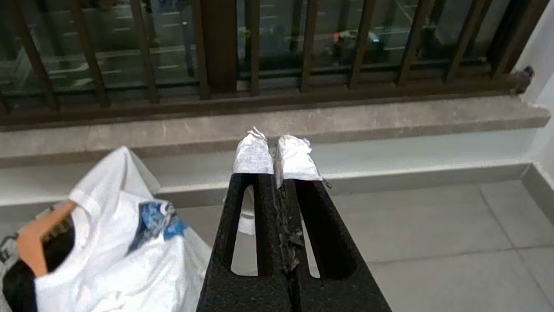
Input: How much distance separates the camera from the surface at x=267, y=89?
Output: about 111.8 cm
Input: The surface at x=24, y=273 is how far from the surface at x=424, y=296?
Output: about 94.4 cm
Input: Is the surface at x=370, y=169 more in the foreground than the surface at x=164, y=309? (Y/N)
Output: N
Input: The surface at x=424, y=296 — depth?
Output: about 110.4 cm
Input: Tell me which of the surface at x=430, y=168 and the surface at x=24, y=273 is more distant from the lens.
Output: the surface at x=430, y=168
